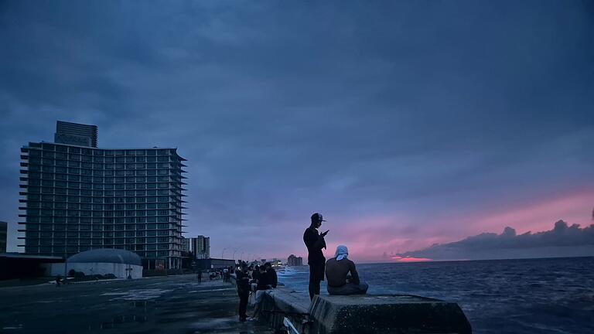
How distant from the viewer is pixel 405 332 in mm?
4270

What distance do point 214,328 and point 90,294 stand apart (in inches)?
1061

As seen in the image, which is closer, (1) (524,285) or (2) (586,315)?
(2) (586,315)

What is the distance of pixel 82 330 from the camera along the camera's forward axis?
38.7 ft

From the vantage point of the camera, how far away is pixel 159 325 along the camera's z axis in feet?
39.7

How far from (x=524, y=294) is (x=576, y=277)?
30864mm

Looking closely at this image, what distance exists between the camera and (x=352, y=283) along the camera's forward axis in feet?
20.3

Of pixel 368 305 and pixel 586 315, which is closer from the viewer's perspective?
pixel 368 305

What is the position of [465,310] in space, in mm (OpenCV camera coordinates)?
(10703, 9128, 27062)

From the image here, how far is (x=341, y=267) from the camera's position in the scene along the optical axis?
6.21m

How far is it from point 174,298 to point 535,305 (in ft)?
79.9

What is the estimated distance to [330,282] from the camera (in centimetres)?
621

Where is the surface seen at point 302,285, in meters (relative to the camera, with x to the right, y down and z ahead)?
(0.77, 15.68, 56.19)

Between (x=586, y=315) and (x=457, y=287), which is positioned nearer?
(x=586, y=315)

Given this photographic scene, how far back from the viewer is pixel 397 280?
72438 mm

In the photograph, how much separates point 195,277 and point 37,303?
56263 millimetres

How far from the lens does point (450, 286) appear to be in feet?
171

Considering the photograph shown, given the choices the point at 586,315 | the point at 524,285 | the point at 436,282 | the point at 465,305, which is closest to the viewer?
the point at 586,315

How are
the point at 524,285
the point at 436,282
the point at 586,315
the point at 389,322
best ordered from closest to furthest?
the point at 389,322
the point at 586,315
the point at 524,285
the point at 436,282

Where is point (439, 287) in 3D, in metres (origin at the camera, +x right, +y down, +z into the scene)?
(17.22, 14.52, 51.34)

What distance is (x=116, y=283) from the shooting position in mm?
64688

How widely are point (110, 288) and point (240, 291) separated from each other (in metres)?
36.0

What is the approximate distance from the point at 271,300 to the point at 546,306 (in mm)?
26095
